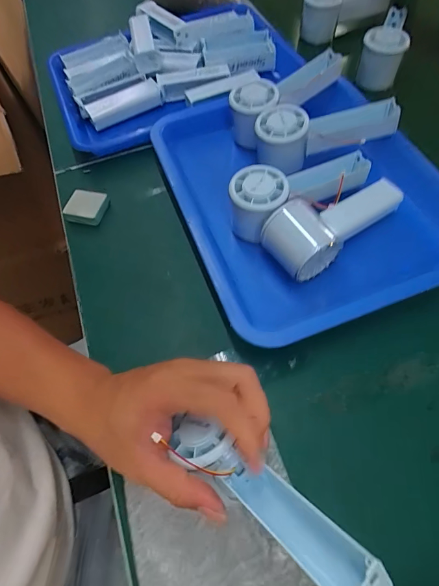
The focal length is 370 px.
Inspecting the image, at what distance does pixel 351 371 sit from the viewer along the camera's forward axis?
315mm

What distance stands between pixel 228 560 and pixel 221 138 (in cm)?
43.7

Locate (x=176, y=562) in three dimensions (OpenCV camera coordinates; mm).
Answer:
(-30, 185, 252)

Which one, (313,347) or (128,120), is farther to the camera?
(128,120)

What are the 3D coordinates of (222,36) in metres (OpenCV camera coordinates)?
(0.004, -0.391, 0.558)

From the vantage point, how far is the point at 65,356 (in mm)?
290

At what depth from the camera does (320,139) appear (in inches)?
15.82

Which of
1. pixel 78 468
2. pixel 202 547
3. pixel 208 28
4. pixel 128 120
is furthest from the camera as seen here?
pixel 208 28

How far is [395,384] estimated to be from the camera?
0.31 metres

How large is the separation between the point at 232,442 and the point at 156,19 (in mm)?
605

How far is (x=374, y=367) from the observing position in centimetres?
31.3

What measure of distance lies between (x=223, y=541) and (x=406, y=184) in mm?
366

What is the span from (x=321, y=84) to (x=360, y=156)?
0.13 m

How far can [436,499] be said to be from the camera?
0.908ft

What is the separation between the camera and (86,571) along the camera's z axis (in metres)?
0.37

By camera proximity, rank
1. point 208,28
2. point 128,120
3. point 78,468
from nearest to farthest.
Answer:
point 78,468, point 128,120, point 208,28

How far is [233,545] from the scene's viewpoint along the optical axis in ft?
0.84

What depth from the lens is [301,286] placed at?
34.7 cm

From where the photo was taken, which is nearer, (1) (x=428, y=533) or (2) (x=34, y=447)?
(1) (x=428, y=533)

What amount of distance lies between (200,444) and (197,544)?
85 mm

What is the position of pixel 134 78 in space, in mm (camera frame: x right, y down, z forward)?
(-120, -300, 514)

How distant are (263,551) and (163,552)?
0.07m

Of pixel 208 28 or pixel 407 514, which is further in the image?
pixel 208 28
